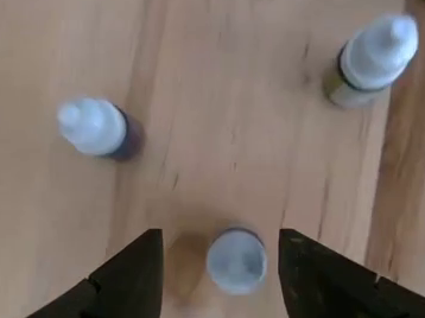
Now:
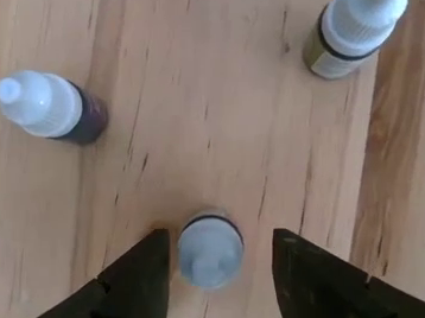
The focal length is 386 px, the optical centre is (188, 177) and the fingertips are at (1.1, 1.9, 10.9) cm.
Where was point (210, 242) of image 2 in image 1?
[237, 252]
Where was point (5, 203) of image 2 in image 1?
[49, 212]
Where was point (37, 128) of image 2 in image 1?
[87, 147]
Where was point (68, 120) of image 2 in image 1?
[114, 140]
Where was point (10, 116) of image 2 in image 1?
[67, 137]
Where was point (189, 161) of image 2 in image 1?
[216, 179]
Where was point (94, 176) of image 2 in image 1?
[129, 190]
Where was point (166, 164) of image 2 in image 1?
[196, 181]
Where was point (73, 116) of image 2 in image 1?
[118, 137]
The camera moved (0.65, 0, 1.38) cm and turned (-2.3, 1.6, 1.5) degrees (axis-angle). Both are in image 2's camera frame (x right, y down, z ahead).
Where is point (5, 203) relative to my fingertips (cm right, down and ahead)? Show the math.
Same point in image 1: (49, 212)
Lens distortion: small
With the camera's turn undone = (49, 212) rotated by (2.3, -1.6, -1.5) degrees = (38, 201)
Shift in x = 38 - 5 = 33 px
Pixels from centre = 38 - 188 = -150 px
Depth = (focal length · move right - pixels from centre · move ahead) / shift = (386 · 0.65 - (-150) · 1.38) / 33 = (250.9 - (-207)) / 33 = 457.9 / 33 = 13.9 cm
Right of the camera = (x - centre x) · depth / focal length = (5 - 188) · 13.9 / 386 = -6.6 cm
Down from the camera = (y - centre y) · depth / focal length = (203 - 177) · 13.9 / 386 = 0.9 cm
From the fingertips = (right, down, depth) - fingertips = (-6.6, 0.9, 13.9) - (1.1, 1.9, 10.9) = (-7.7, -1.0, 3.0) cm
Between the fingers? no
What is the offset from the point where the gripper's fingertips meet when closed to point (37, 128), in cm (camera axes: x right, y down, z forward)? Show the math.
Same point in image 1: (87, 147)
Lens distortion: small
With the camera's turn undone = (87, 147) rotated by (2.3, -1.6, -1.5) degrees = (74, 134)
Shift in x = 74 - 37 = 37 px
Pixels from centre = 74 - 188 = -114 px
Depth = (focal length · move right - pixels from centre · move ahead) / shift = (386 · 0.65 - (-114) · 1.38) / 37 = (250.9 - (-157.32)) / 37 = 408.22 / 37 = 11.0 cm
Right of the camera = (x - centre x) · depth / focal length = (37 - 188) · 11.0 / 386 = -4.3 cm
Down from the camera = (y - centre y) · depth / focal length = (128 - 177) · 11.0 / 386 = -1.4 cm
From the fingertips = (right, down, depth) - fingertips = (-4.3, -1.4, 11.0) - (1.1, 1.9, 10.9) = (-5.4, -3.3, 0.1) cm
Between the fingers? no
